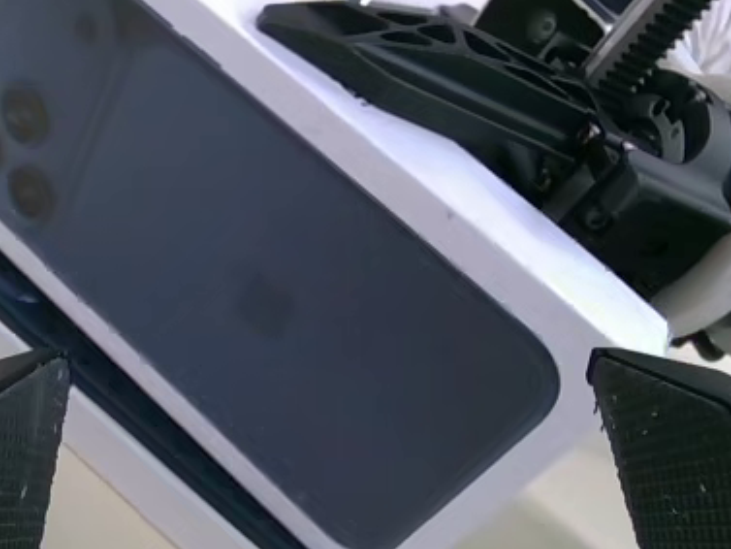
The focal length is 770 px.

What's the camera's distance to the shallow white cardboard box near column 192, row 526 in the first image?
about 18.7 cm
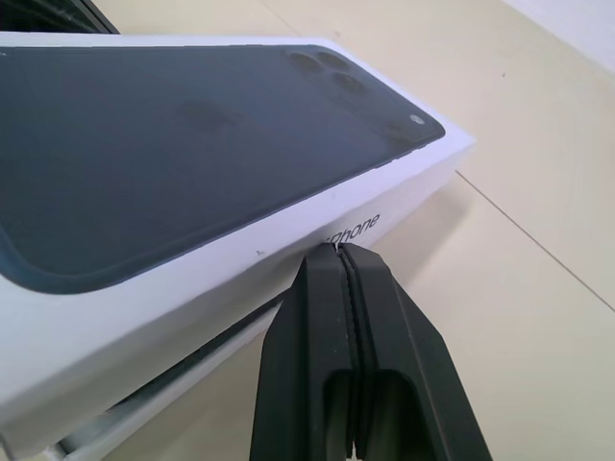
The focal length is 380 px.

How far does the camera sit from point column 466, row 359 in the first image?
about 14.8 cm
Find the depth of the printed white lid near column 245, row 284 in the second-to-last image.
about 16.3 cm
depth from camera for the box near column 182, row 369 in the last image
about 9.4 cm
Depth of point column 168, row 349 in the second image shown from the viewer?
about 7.9 cm
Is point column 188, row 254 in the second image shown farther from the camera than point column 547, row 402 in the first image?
no
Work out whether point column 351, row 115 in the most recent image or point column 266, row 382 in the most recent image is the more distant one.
point column 351, row 115 in the most recent image
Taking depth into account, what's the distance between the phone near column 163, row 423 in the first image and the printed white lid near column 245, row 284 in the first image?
about 5.5 cm
